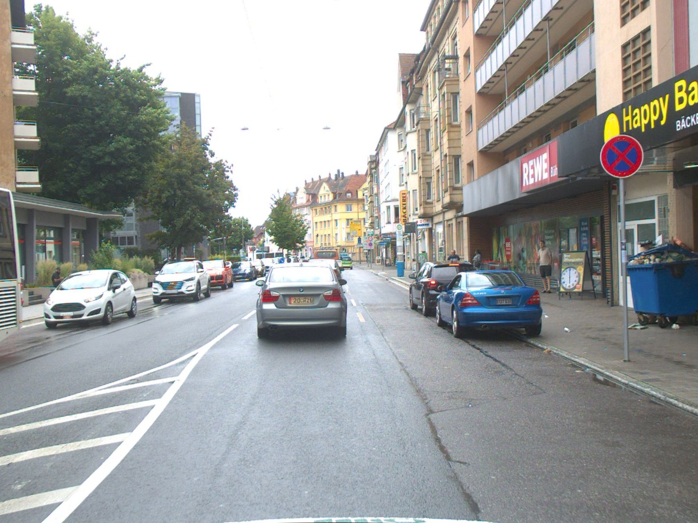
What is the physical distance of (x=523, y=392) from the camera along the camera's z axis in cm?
834

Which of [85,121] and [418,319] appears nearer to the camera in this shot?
[418,319]

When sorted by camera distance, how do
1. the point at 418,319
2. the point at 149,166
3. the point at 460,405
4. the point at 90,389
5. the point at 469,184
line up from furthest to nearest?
the point at 149,166 → the point at 469,184 → the point at 418,319 → the point at 90,389 → the point at 460,405

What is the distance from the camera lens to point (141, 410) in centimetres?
715

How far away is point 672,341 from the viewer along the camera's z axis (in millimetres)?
11799

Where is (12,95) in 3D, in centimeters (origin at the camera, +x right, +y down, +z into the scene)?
(-2047, -966, 4241)

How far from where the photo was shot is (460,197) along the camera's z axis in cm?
3860

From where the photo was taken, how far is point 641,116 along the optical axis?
10504 millimetres

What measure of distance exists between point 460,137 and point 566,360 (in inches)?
1138

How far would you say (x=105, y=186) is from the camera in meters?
51.0

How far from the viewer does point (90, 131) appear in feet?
166

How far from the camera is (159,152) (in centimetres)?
5604

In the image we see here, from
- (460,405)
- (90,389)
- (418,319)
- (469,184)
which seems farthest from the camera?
(469,184)

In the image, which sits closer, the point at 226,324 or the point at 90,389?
the point at 90,389

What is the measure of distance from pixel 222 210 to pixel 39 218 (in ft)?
71.9

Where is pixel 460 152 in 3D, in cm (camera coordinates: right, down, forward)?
(606, -568, 3859)

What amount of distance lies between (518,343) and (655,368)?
151 inches

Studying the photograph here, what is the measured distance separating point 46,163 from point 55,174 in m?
1.21

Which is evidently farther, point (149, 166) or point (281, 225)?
point (281, 225)

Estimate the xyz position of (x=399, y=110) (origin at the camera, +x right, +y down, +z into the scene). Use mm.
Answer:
(5012, -14270, 69977)

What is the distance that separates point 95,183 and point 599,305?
139 feet

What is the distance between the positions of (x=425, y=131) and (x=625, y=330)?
37653 millimetres

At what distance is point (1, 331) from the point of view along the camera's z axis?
12052mm
